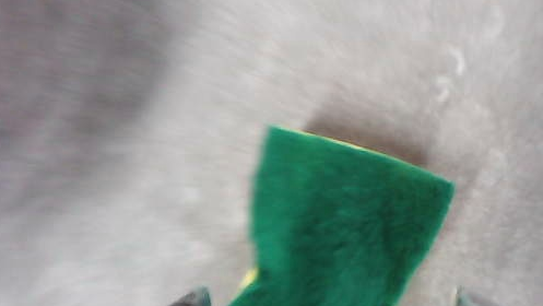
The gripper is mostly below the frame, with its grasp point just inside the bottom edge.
Q1. Moving forward 0.7 inches along where it's aimed, does the hand stay short of the sponge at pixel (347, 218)?
A1. Yes

Q2. Quick one: lateral offset from the jaws to the sponge? Answer in inches. Reply in plain English.
A2. Roughly 0.2 inches to the right for the sponge.

Q3. In the wrist camera's image, what's the vertical gap between the sponge and the gripper's pointing direction? Answer in inches. Reply in plain English.
A3. The sponge is 0.3 inches up.

